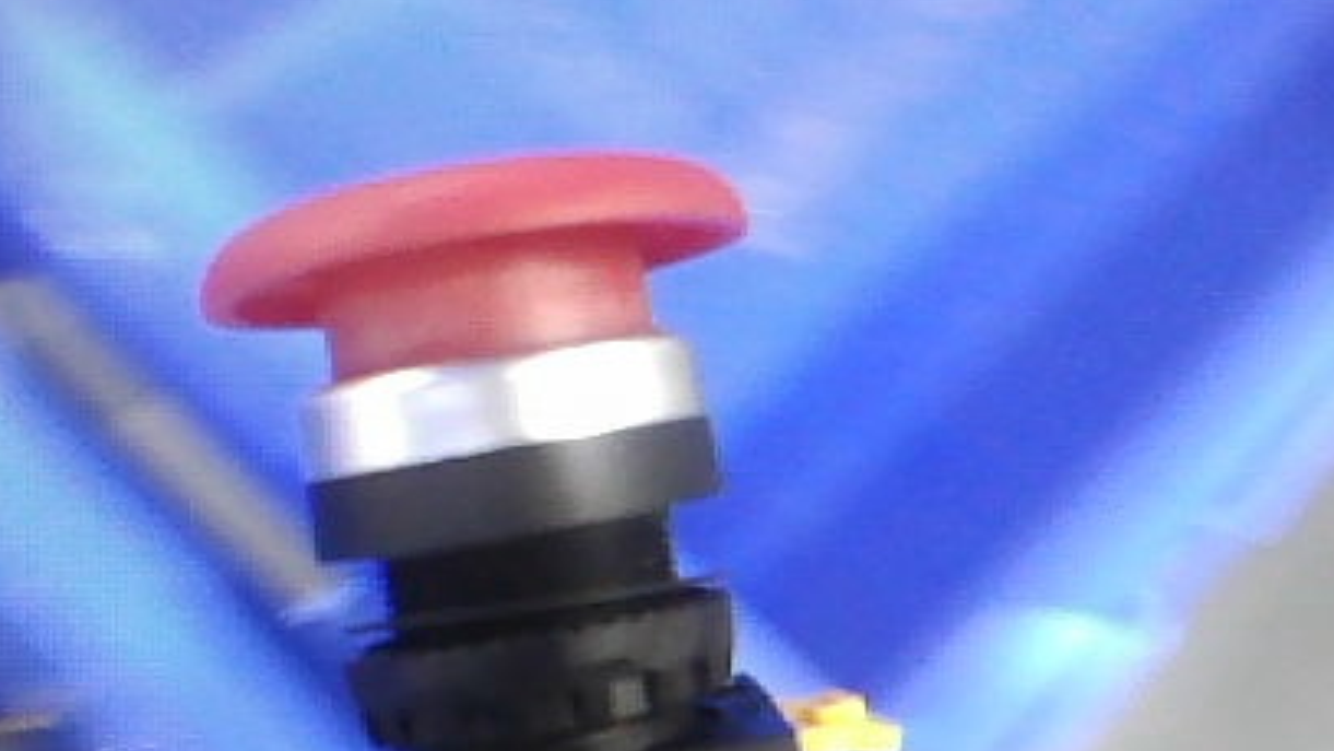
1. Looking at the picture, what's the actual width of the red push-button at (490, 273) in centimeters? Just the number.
1.2
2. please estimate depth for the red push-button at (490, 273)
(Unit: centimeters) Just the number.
10.6
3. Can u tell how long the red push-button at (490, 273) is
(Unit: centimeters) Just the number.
3.8
